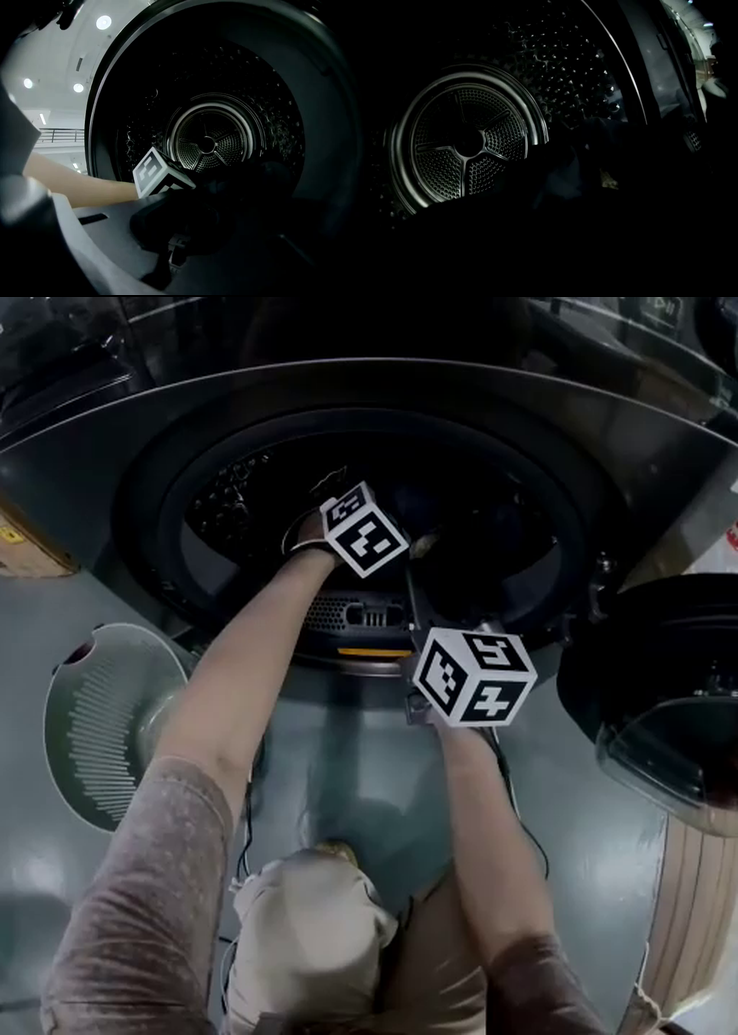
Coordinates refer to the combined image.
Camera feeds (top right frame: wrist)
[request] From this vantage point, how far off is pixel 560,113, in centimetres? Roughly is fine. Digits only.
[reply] 31
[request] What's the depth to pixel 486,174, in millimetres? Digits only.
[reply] 228
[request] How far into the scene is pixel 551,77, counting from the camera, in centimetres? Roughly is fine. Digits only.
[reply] 24
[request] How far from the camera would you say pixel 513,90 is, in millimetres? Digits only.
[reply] 282
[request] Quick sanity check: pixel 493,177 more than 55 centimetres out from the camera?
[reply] no
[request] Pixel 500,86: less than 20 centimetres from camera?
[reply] no
